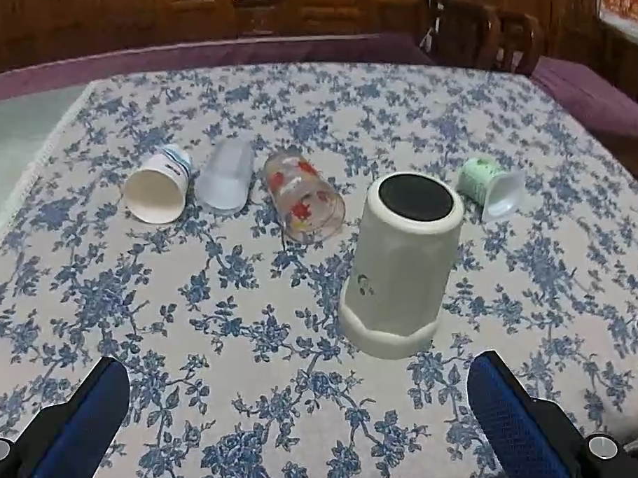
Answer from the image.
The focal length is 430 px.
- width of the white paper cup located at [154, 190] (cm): 9.1
